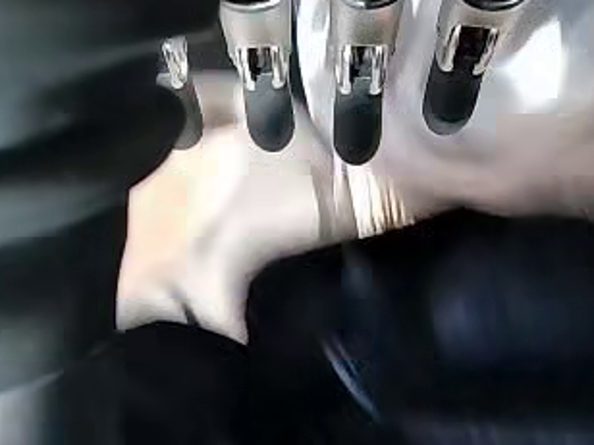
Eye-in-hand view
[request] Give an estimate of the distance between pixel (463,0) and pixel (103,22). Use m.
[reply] 0.093 m or so.
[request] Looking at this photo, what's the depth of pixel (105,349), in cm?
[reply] About 6.9 cm from the camera.
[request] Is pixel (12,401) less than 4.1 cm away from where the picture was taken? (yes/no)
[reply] no
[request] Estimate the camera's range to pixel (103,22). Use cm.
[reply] 5.1 cm or so.
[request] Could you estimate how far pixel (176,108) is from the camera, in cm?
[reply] 6.5 cm, roughly.
